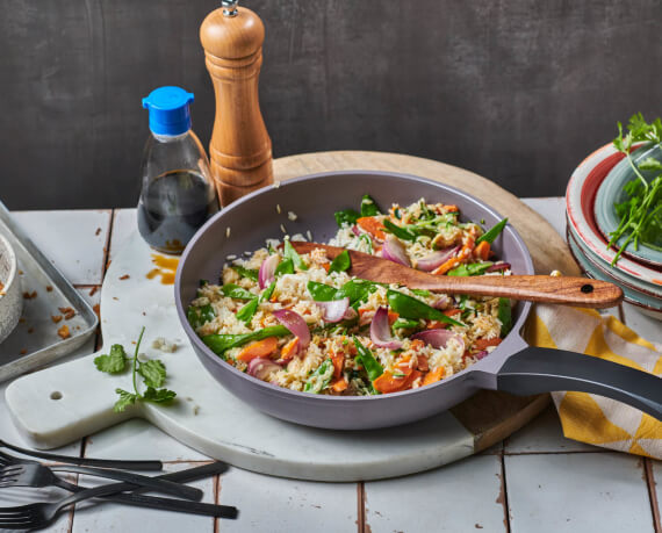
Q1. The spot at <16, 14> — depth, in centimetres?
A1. 157.7 centimetres

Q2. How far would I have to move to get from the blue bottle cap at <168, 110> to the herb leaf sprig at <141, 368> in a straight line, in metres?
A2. 0.223 metres

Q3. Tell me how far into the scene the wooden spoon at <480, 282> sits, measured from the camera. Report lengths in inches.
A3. 42.0 inches

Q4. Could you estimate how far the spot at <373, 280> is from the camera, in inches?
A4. 43.8 inches

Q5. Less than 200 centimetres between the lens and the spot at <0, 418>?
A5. yes

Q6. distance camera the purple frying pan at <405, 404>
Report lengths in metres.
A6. 0.985 metres

